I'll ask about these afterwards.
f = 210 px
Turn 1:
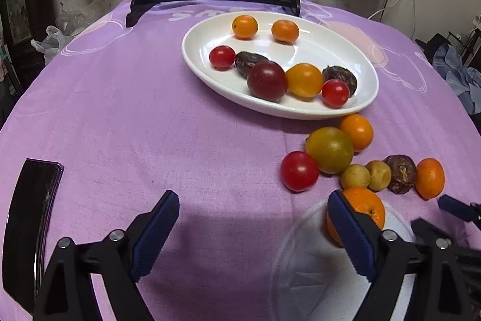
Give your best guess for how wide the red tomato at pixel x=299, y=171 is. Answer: A grasp on the red tomato at pixel x=299, y=171 requires a jaw opening of about 30 millimetres.
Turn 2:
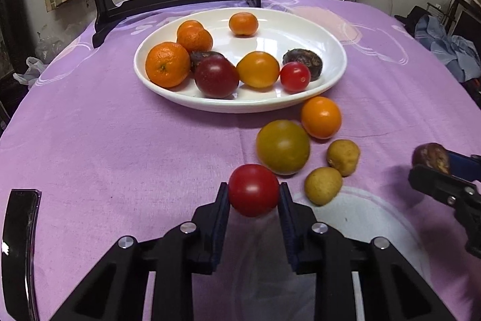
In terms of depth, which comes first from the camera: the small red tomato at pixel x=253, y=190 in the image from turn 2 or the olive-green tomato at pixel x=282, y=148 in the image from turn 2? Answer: Between the small red tomato at pixel x=253, y=190 in the image from turn 2 and the olive-green tomato at pixel x=282, y=148 in the image from turn 2, the lens is nearest to the small red tomato.
